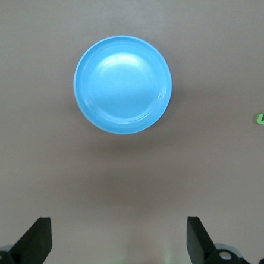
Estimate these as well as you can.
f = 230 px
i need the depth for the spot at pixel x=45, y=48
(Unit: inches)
That's 18.2 in.
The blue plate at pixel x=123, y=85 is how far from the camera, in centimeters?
It's roughly 48.0 cm from the lens.
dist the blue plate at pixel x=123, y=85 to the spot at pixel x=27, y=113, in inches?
That's roughly 8.7 in.
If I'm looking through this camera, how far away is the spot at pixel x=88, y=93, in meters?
Roughly 0.482 m from the viewpoint.
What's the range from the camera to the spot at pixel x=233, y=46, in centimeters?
Roughly 46.0 cm from the viewpoint.
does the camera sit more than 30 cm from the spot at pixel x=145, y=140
Yes
